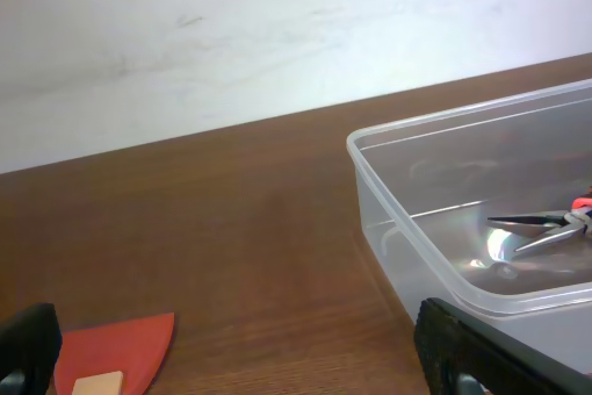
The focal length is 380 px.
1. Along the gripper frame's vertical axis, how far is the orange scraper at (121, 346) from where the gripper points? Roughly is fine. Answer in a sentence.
Measured in the wrist cam image, the orange scraper at (121, 346)'s vertical distance from the end effector's aim line is 16 centimetres down.
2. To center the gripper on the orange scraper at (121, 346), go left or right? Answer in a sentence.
The orange scraper at (121, 346) lies to the gripper's left.
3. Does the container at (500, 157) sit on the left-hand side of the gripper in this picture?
no
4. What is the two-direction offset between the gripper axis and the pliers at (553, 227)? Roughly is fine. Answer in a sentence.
The in-plane displacement from the gripper axis to the pliers at (553, 227) amounts to 26 centimetres right and 9 centimetres down.
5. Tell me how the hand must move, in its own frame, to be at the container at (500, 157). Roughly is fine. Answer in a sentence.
Measured from the fingertips in the gripper's own frame, the container at (500, 157) lies 23 centimetres right, 5 centimetres down and 24 centimetres forward.
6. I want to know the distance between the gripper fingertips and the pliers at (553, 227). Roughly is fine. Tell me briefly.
Distance from the fingertips to the pliers at (553, 227): 33 centimetres.
